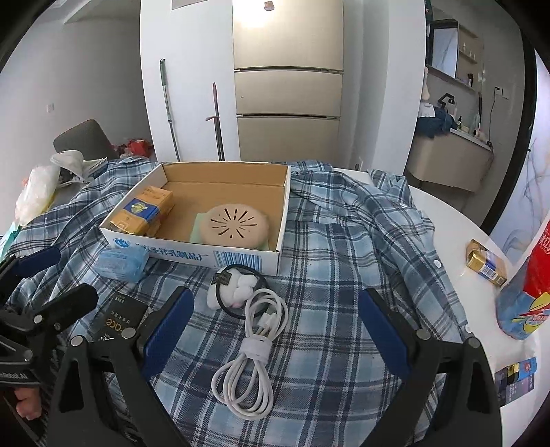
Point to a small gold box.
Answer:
(486, 263)

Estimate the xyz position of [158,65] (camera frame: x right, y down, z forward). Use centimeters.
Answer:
(-89.1, -126.9, 107.9)

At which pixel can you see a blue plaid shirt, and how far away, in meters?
(347, 240), 0.257 meters

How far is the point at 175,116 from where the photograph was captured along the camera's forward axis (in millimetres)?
1397

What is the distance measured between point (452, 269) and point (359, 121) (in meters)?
1.385

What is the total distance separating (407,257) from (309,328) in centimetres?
12.1

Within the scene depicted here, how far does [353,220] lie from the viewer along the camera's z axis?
0.279 meters

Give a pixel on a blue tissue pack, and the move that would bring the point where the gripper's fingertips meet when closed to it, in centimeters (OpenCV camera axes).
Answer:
[120, 263], offset (-17.0, 0.0, 5.6)

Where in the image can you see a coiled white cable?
(256, 347)

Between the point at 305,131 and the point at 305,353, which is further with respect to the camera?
the point at 305,131

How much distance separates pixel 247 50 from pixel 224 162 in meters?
0.822

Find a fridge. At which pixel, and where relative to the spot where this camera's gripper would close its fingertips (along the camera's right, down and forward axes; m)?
(288, 86), offset (0.069, -0.715, 0.702)

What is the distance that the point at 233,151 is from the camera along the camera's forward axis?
5.237ft

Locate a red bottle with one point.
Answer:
(530,285)

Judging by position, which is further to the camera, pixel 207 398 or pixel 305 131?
pixel 305 131

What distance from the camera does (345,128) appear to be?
1.397 m

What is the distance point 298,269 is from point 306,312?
5.2cm

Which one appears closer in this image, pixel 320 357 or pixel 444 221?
pixel 320 357

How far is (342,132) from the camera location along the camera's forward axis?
142.4 centimetres

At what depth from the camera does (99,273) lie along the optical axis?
19.4 centimetres

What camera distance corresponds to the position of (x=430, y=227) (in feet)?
0.792

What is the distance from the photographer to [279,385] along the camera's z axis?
0.133 metres

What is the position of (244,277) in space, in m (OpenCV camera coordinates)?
(-0.026, 0.043, 0.184)
